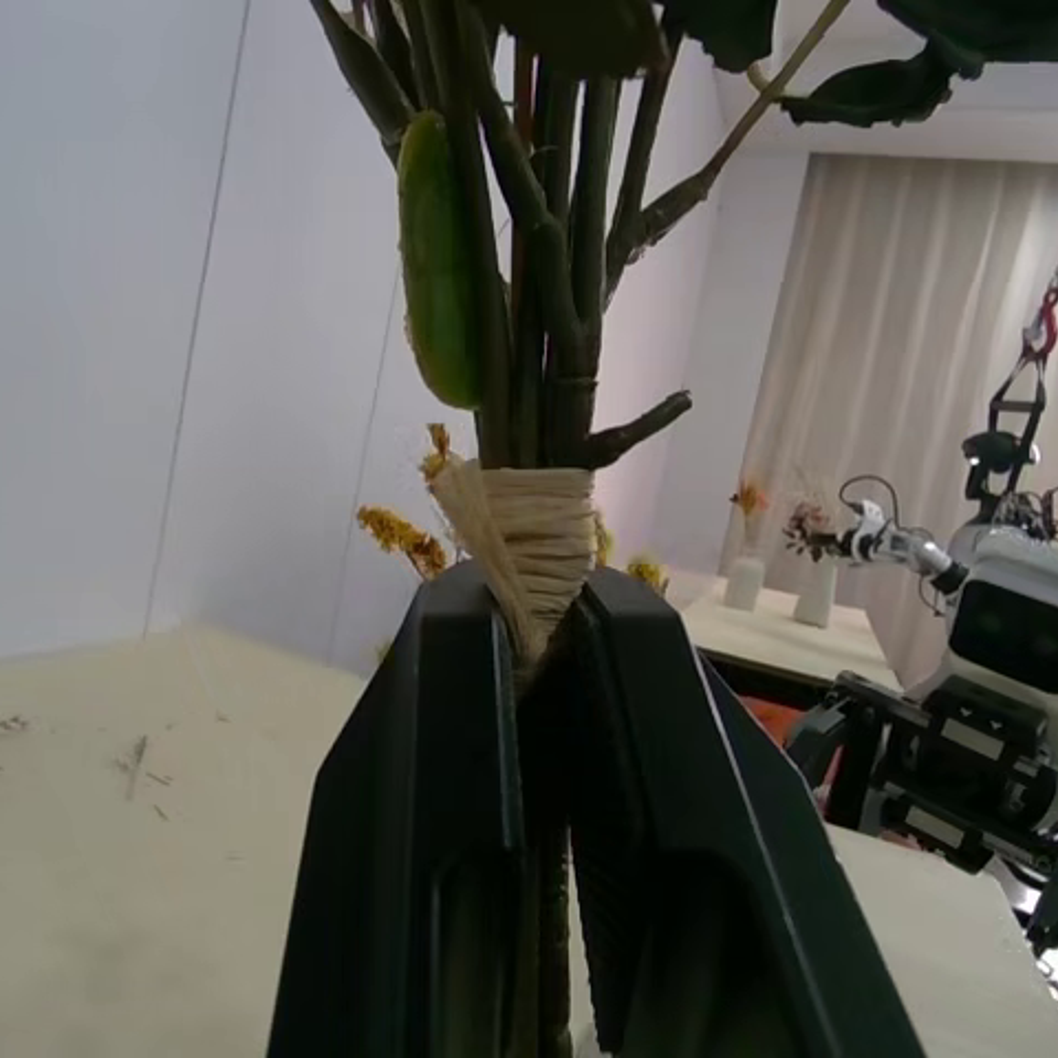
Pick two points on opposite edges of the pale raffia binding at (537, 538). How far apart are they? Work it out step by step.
Physical size ≈ 1.2 cm
Edge pixels: (480, 566), (594, 512)
Size in the image = √((594 - 480)² + (566 - 512)²) = 126 px
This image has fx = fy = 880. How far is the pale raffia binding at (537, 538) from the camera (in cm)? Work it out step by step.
Depth = focal length · physical size / size in the image = 880 · 1.2 / 126 = 8.4 cm
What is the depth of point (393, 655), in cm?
7.6
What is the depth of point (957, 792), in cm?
27.8
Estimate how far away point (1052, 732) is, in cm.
26.4
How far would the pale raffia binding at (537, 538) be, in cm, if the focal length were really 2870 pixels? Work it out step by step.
Depth = focal length · physical size / size in the image = 2870 · 1.2 / 126 = 27.3 cm
